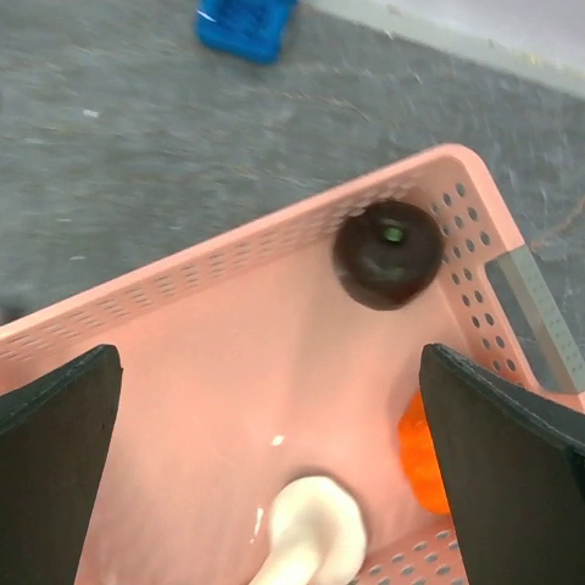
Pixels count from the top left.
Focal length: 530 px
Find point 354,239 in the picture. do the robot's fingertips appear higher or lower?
Lower.

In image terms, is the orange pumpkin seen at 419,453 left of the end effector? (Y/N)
N

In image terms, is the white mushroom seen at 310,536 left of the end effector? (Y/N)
N

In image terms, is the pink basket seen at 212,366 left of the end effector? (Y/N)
Y

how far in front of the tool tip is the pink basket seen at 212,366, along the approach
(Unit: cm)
9.1 cm.

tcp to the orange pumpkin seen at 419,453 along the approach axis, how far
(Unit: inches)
Approx. 1.3 in.

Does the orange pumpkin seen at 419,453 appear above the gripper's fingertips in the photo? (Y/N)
N.

